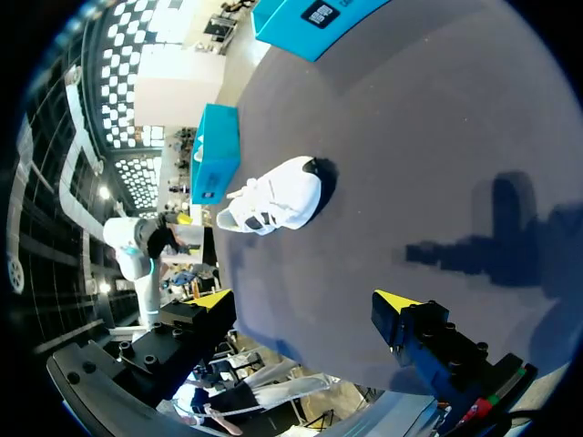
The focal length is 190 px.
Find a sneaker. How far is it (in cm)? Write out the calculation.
Pixel: (271, 205)
Opposite edges: (259, 177), (283, 227)
Apparent span = √((283 − 259)² + (227 − 177)²) = 55 px
True span ≈ 9.8 cm
Depth = focal length × true span / apparent span = 190 × 9.8 / 55 = 33.9 cm
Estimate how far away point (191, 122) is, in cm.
477.9
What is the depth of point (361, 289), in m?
0.27
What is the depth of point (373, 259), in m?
0.25
